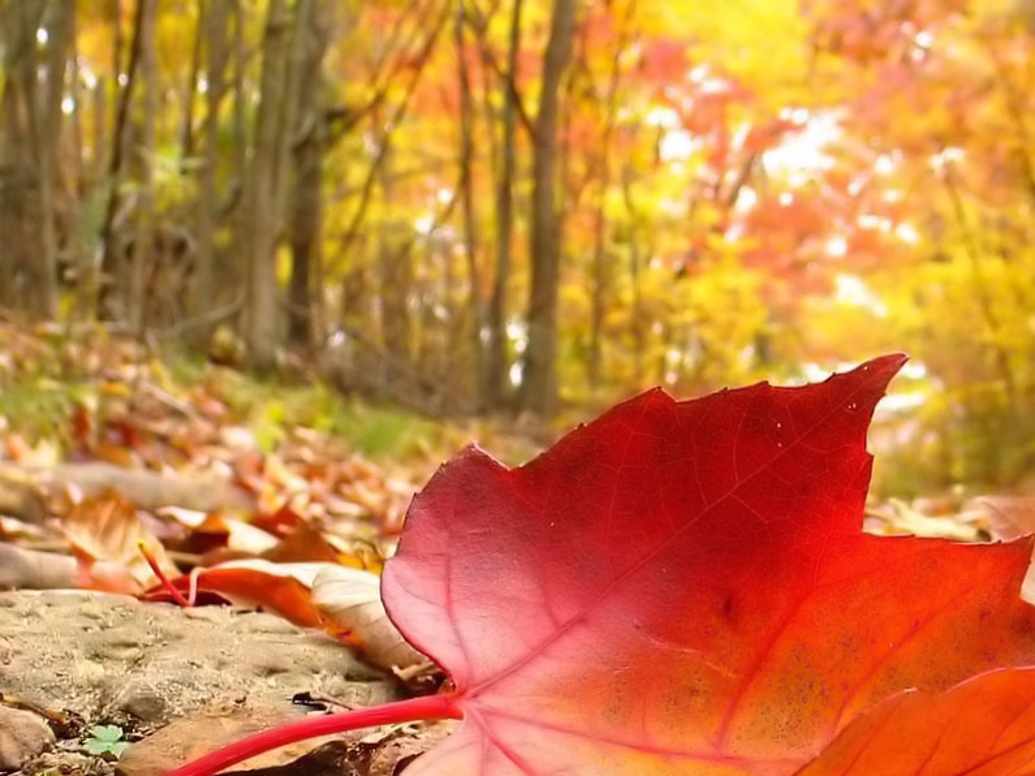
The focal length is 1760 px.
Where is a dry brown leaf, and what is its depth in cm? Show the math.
Position in the image: (210, 738)
Endpoints: (116, 763), (340, 736)
Span in the image = sqrt((340 - 116)^2 + (763 - 736)^2) = 226 px
Physical span ≈ 2.8 cm
Depth = focal length * physical span / span in the image = 1760 * 2.8 / 226 = 21.8 cm
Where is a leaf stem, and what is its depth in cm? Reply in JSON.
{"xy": [236, 755], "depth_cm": 18.2}
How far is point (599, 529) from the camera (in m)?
0.202
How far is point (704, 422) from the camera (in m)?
0.197
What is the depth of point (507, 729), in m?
0.189
